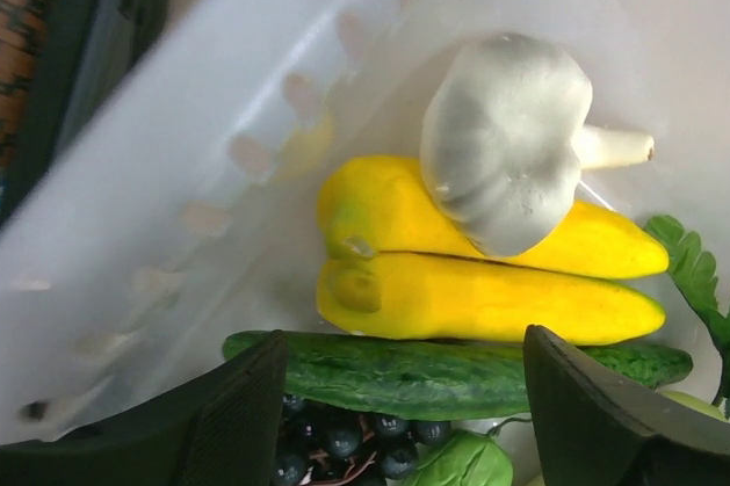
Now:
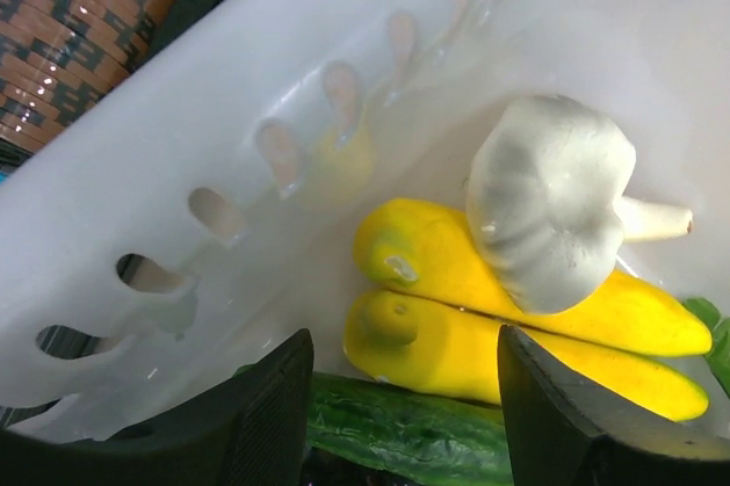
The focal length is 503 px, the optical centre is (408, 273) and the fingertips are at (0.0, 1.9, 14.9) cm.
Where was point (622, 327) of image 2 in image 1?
[584, 256]
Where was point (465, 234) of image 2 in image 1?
[423, 191]
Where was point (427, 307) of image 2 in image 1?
[391, 268]
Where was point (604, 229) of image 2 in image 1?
[561, 168]
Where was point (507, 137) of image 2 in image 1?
[457, 91]
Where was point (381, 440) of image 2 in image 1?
[362, 387]
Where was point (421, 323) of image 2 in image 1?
[385, 286]
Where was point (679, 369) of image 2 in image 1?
[638, 289]
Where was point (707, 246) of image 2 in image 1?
[669, 165]
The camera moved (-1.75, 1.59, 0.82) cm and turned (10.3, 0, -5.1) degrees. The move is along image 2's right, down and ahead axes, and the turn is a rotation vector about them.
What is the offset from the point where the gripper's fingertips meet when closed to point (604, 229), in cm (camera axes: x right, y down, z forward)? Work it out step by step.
Same point in image 1: (561, 168)
Lens distortion: small
Without the rotation = (561, 168) rotated by (-10.3, 0, 5.1) degrees = (563, 273)
Shift in y = 273 − 229 = 44 px
Pixels from centre = 273 − 273 = 0 px
Depth = (focal length × move down − pixels from centre × move ahead) / shift = (503 × 1.59 − 0 × 0.82) / 44 = (799.77 − 0) / 44 = 799.77 / 44 = 18.2 cm
Right of the camera = (x − centre x) × depth / focal length = (604 − 408) × 18.2 / 503 = 7.1 cm
Down from the camera = (y − centre y) × depth / focal length = (229 − 273) × 18.2 / 503 = -1.6 cm
From the fingertips = (right, down, depth) − fingertips = (7.1, -1.6, 18.2) − (0.0, 1.9, 14.9) = (7.1, -3.5, 3.3) cm
Between the fingers? no
